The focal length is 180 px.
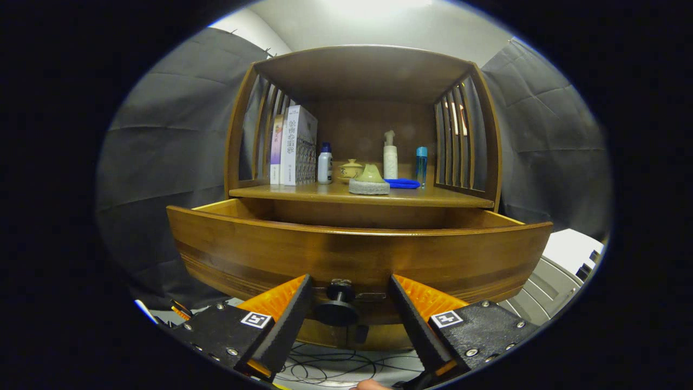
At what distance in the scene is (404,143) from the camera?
1.902ft

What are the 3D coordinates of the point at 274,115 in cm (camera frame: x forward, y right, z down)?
(43.0, -22.7, -29.5)

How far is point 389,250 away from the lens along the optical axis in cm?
13.4

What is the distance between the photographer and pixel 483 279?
133 mm

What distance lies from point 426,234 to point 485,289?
0.130 metres

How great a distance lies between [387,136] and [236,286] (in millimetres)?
569

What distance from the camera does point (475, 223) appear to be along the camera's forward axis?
284mm

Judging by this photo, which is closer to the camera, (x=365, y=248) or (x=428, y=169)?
(x=365, y=248)

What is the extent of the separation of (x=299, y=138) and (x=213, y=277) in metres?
0.405

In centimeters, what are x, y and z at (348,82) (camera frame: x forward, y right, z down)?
(42.4, -0.6, -41.8)

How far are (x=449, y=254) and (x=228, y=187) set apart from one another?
0.387 m

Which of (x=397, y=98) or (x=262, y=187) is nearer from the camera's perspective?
(x=262, y=187)

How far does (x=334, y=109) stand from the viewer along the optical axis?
578mm

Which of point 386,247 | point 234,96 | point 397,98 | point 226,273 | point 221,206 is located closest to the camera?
point 386,247

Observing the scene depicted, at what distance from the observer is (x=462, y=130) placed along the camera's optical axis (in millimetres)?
356

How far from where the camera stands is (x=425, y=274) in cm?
13.6

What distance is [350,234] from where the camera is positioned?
134mm

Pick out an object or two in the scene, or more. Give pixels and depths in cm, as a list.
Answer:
- table (411,197): 29.1 cm
- blue cap (326,147): 48.8 cm
- drawer (357,254): 13.7 cm
- cabinet (363,70): 34.7 cm
